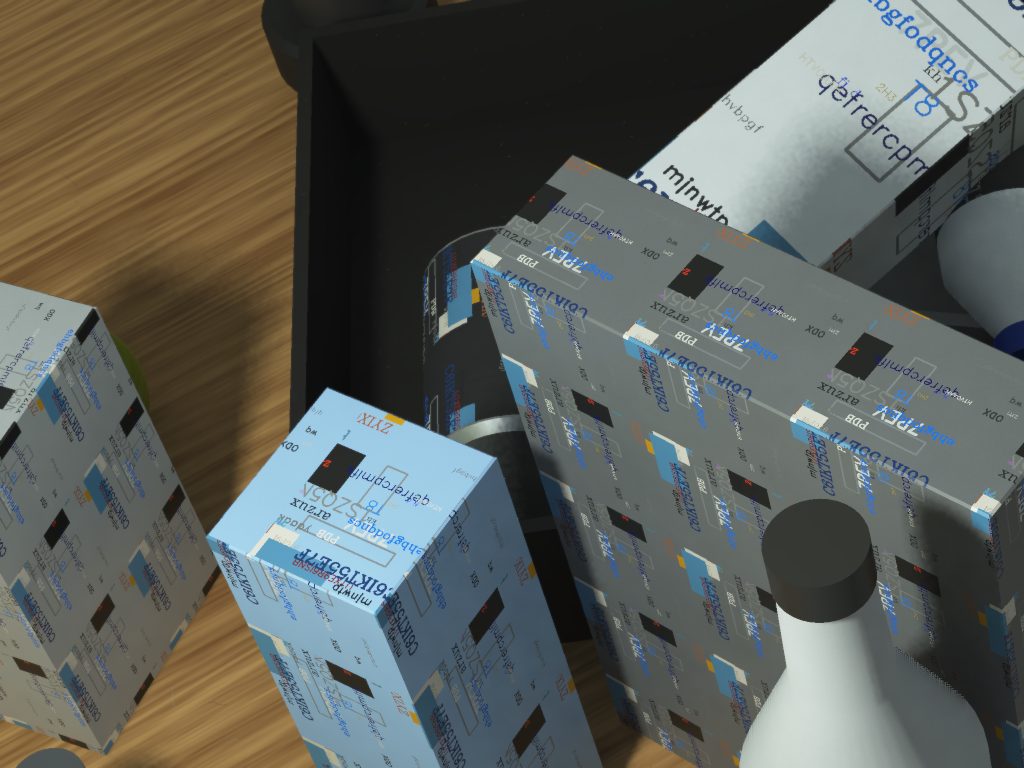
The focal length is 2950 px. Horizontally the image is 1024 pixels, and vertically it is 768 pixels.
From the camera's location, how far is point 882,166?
1.126 meters

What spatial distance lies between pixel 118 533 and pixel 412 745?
0.666 ft

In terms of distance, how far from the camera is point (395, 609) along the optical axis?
944 millimetres

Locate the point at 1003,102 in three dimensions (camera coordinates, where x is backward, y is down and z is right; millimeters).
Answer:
(-1129, -108, 188)

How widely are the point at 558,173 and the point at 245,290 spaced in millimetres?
403

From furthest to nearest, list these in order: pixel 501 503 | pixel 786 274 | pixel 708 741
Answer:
pixel 708 741
pixel 501 503
pixel 786 274

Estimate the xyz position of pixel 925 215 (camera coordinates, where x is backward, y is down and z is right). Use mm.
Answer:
(-1161, -66, 163)

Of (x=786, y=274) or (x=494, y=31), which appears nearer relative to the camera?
(x=786, y=274)

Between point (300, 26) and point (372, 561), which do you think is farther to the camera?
point (300, 26)

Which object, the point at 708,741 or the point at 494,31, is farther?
the point at 494,31

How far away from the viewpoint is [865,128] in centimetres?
113.2

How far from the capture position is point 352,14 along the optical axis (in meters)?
1.372

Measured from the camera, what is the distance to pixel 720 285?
91.0 centimetres

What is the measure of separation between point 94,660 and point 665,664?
0.237 meters

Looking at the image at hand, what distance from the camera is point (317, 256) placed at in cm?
125.2

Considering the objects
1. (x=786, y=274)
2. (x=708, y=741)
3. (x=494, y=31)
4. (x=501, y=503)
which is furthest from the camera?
(x=494, y=31)

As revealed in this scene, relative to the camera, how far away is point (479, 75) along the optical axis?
4.394ft

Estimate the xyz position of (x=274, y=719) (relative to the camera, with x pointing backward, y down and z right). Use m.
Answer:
(-1.180, 0.134, -0.095)

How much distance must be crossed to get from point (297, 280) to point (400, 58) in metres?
0.152

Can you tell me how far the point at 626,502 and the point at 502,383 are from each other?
182 mm

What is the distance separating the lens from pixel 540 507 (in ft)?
3.910

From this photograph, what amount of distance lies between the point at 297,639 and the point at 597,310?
16.6 cm

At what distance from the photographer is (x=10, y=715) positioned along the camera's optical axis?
1198 millimetres
